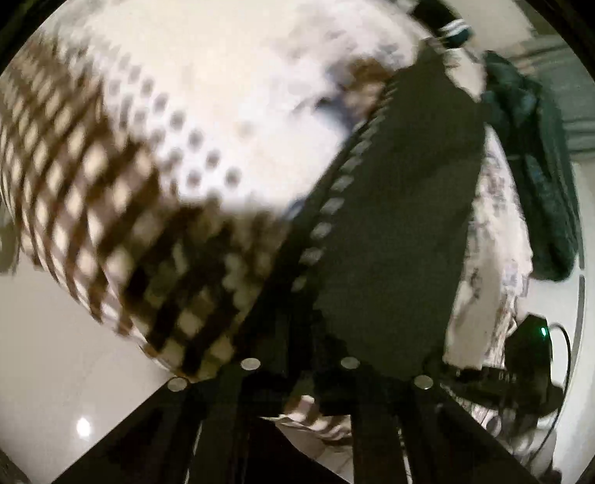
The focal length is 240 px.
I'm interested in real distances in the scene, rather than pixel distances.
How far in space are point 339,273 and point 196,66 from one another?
0.612ft

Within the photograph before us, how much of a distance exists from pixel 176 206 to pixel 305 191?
3.41 inches

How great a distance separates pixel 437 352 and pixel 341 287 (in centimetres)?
16.2

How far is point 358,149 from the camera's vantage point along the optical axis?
0.187 metres

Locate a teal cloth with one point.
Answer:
[538, 177]

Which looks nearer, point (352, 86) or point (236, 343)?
point (236, 343)

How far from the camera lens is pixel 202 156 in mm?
131

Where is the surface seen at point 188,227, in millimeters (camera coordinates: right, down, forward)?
(-63, -9, 127)

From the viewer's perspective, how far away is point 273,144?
155mm

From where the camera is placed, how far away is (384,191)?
0.195m

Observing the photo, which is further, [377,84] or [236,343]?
[377,84]

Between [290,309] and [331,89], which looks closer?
[290,309]

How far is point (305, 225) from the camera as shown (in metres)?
0.159

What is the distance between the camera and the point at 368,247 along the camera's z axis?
180 mm

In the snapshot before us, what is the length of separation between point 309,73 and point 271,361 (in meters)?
0.213

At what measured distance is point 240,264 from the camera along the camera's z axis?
140 millimetres

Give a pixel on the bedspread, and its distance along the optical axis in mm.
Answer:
[224, 88], 139 mm

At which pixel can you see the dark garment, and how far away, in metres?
(403,208), 0.205 metres

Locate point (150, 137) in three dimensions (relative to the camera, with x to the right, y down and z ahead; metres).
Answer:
(-0.090, -0.065, 0.116)

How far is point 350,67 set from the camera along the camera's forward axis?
195mm
